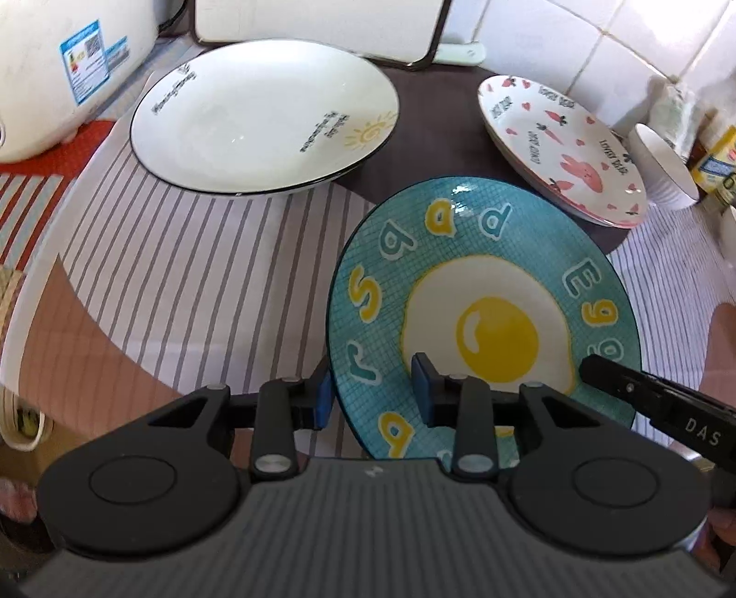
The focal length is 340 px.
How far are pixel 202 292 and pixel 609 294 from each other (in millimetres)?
234

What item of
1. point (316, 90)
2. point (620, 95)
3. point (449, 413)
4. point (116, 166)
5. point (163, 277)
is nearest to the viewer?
point (449, 413)

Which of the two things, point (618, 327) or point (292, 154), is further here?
point (292, 154)

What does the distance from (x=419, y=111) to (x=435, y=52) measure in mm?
82

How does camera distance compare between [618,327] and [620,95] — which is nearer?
[618,327]

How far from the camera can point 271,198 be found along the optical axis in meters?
0.194

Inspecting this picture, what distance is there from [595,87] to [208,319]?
488 mm

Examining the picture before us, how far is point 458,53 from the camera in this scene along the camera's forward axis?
0.298 metres

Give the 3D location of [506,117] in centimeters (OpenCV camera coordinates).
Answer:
(13.1, -17.0, 27.5)

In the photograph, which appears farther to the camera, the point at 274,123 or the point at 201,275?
the point at 274,123

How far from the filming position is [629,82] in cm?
28.4

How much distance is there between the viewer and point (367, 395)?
13.6cm

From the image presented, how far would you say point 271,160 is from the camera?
0.206 metres

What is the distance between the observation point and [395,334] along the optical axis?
15.8 centimetres

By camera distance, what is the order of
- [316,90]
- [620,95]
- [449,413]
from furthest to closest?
[620,95] > [316,90] > [449,413]

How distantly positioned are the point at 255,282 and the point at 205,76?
0.188 meters

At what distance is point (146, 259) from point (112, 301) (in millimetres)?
31

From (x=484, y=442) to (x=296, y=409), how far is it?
53 mm

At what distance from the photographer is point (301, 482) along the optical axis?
58mm

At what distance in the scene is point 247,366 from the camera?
15.3 centimetres

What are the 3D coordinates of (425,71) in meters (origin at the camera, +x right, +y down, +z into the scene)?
(0.058, -0.231, 0.296)

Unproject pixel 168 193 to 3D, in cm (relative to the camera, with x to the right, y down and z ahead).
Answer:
(-12.3, -6.4, 18.1)

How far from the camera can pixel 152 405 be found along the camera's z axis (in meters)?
0.134
